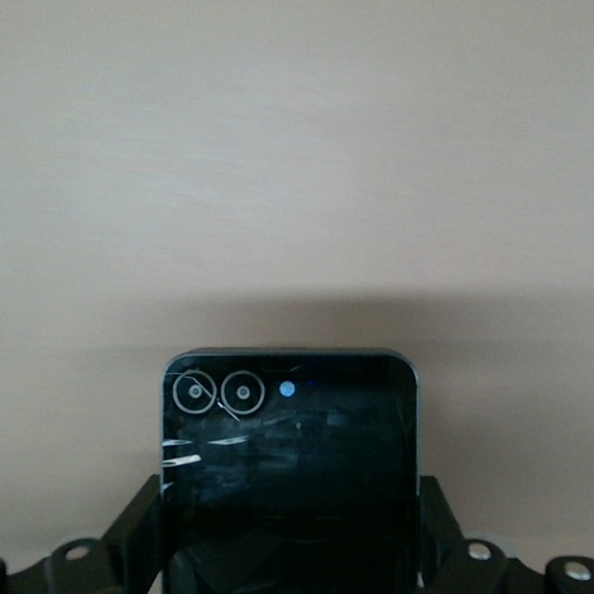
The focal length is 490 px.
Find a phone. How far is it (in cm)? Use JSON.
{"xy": [290, 474], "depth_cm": 13.3}
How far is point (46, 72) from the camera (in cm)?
18.0
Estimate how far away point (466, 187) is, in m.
0.191
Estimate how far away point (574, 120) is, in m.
0.188
